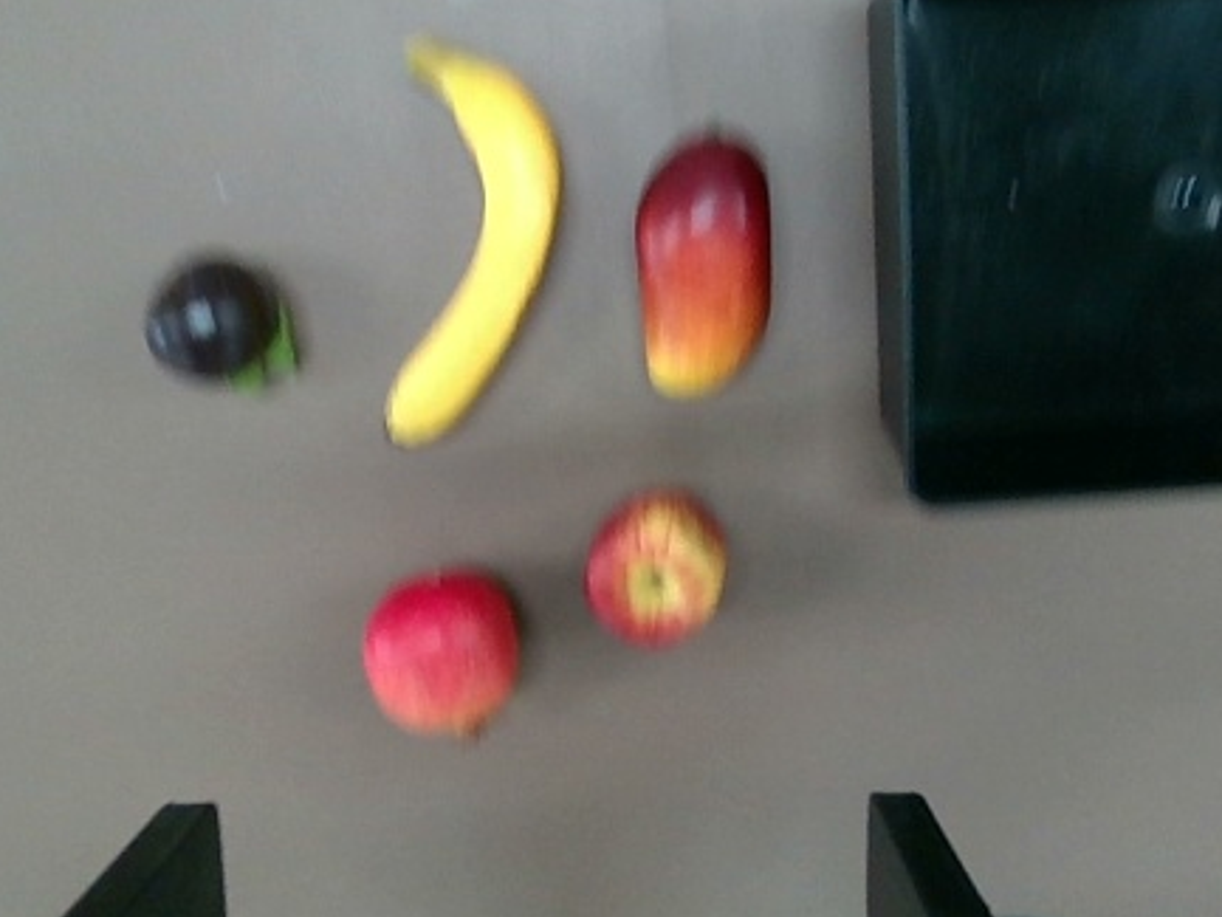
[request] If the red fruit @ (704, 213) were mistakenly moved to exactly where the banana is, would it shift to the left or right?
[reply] left
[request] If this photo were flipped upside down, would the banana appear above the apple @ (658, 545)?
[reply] no
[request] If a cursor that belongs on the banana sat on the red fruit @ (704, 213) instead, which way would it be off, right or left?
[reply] right
